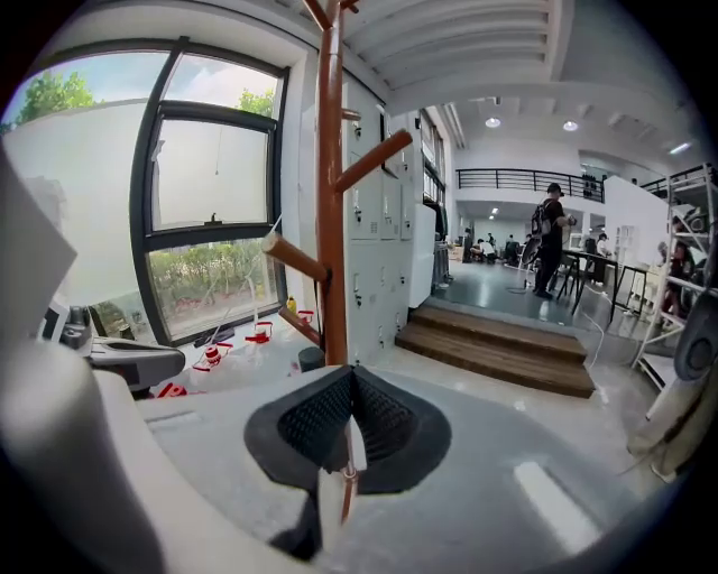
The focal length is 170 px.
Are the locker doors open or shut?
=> Shut
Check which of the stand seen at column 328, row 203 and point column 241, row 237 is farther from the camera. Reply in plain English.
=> Comparing point column 241, row 237 and the stand seen at column 328, row 203, the more distant object is point column 241, row 237.
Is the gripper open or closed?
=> The gripper looks closed, or nearly so.
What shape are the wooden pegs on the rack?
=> Cylindrical, like short rods
